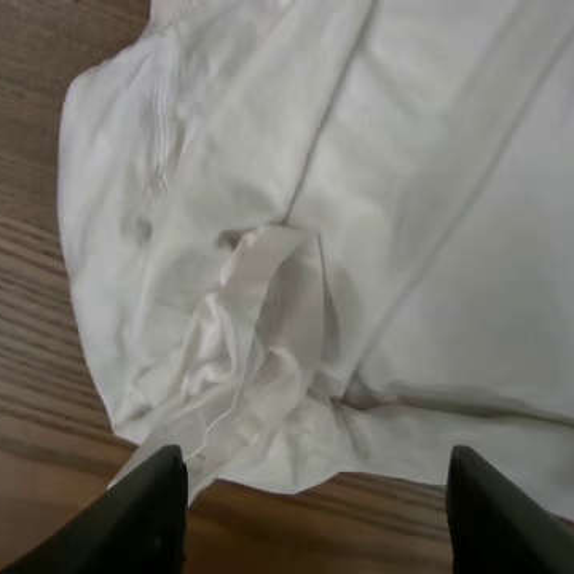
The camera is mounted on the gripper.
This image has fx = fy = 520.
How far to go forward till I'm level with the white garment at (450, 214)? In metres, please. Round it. Looks like 0.16 metres.
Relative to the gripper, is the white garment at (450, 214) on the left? No
